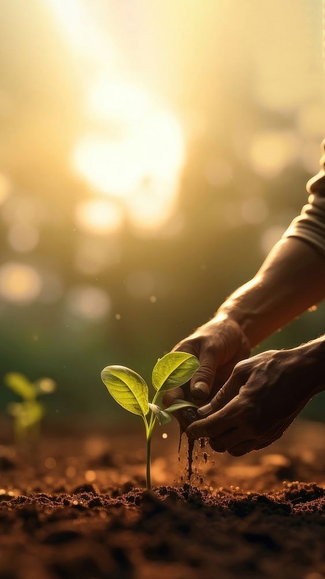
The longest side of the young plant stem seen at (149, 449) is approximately 10.8 centimetres.
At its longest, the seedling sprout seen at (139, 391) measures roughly 16.3 centimetres.
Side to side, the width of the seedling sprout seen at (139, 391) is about 11.5 centimetres.
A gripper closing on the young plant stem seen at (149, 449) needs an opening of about 0.4 centimetres.
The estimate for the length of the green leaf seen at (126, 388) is 7.2 centimetres.
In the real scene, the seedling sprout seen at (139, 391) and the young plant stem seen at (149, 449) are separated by 6.8 centimetres, point to point.
